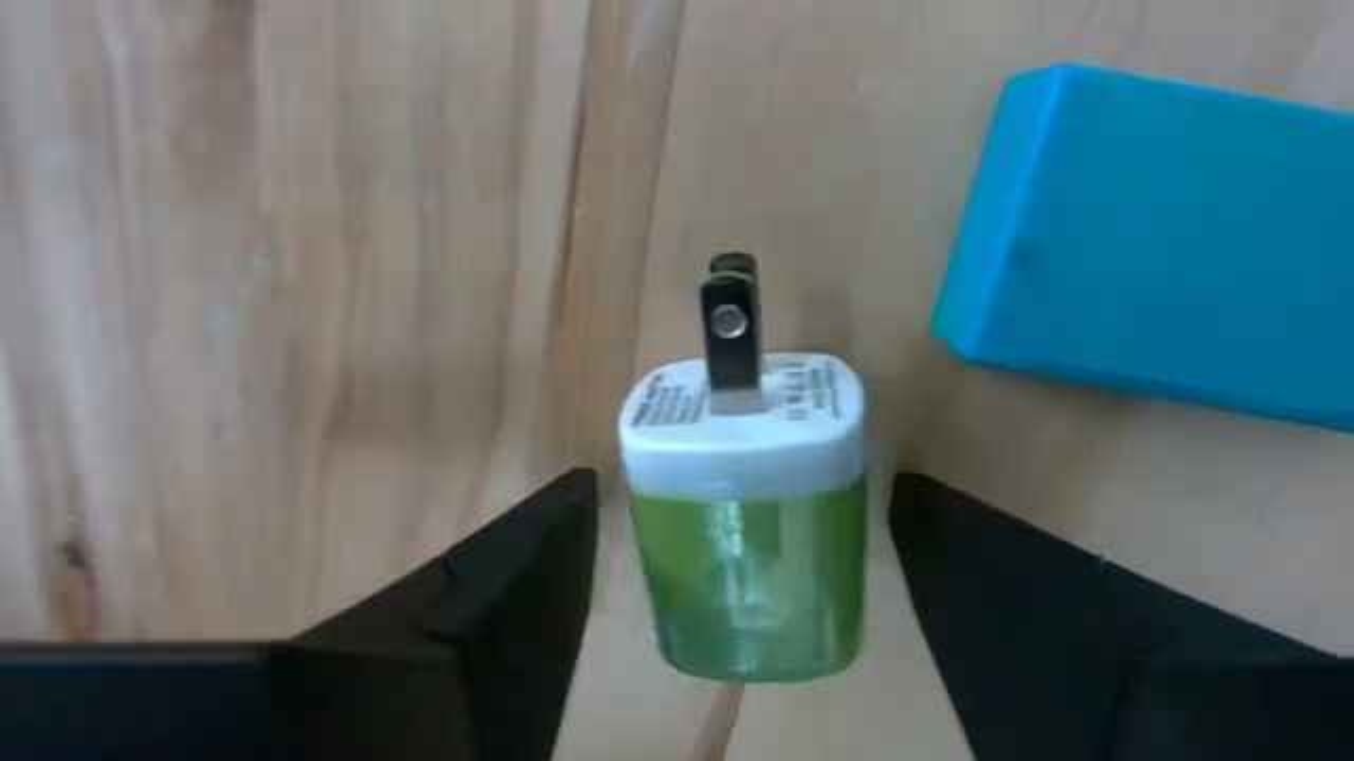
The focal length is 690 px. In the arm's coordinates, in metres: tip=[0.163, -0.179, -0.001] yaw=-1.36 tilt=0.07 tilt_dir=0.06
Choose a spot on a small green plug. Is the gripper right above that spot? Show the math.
Small green plug: pixel (745, 518)
Going straight down, the gripper lands at: (745, 505)
Gap right in the picture ≈ -0.003 m
Gap up in the picture ≈ 0.014 m
Picture right, in the arm's axes = (cos(yaw), sin(yaw)) = (cos(-1.36), sin(-1.36)) = (0.209, -0.978)
Picture up, in the arm's axes = (-sin(yaw), cos(yaw)) = (0.978, 0.209)
Move = gap right * picture right + gap up * picture up = -0.003 * (0.209, -0.978) + 0.014 * (0.978, 0.209) = (0.013, 0.006) m
Goal = tip + move = (0.163, -0.179) + (0.013, 0.006) = (0.176, -0.173) m
Length of the move = sqrt(0.013^2 + 0.006^2) = 0.014 m
Lined up (within 0.02 m)? 0.014 < 0.02, so yes
